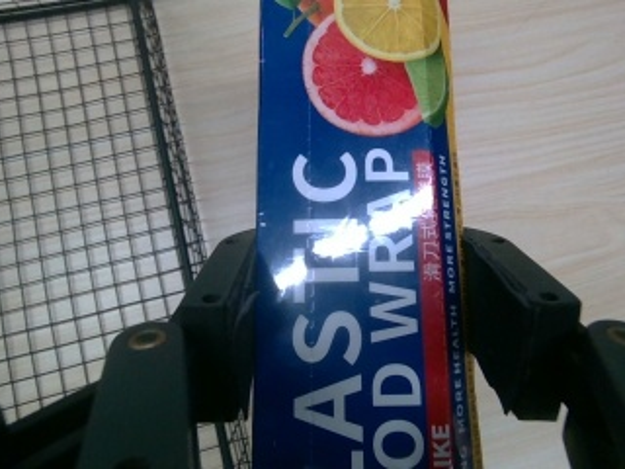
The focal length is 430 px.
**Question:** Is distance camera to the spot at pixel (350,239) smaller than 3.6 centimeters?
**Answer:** No

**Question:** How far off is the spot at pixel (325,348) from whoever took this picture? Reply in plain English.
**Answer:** The distance from the camera to the spot at pixel (325,348) is 7.6 centimeters.

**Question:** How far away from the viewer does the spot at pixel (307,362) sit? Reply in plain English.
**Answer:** Measured from the camera, the spot at pixel (307,362) is 7.5 centimeters away.

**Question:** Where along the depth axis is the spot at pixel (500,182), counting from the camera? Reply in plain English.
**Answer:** The spot at pixel (500,182) sits 27.9 centimeters from the camera.

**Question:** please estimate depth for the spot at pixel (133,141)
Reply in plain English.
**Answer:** The spot at pixel (133,141) appears at a camera distance of 26.7 centimeters.

